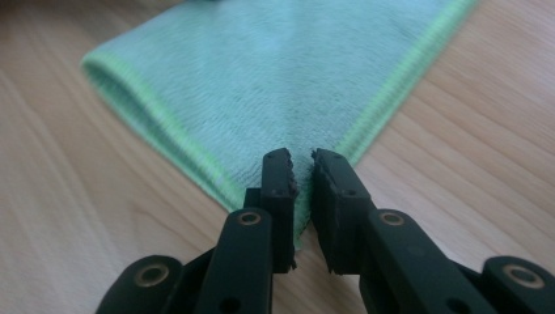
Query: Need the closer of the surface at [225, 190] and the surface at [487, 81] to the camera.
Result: surface at [225, 190]
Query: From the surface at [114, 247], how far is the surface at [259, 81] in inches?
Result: 3.4
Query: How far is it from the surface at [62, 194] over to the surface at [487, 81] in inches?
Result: 7.6
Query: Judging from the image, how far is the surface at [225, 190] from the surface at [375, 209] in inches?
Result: 1.9
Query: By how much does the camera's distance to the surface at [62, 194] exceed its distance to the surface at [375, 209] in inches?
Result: 2.0
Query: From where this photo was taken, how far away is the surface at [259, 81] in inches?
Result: 4.5
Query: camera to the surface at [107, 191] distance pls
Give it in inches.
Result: 4.8
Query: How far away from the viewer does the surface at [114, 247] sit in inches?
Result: 4.4
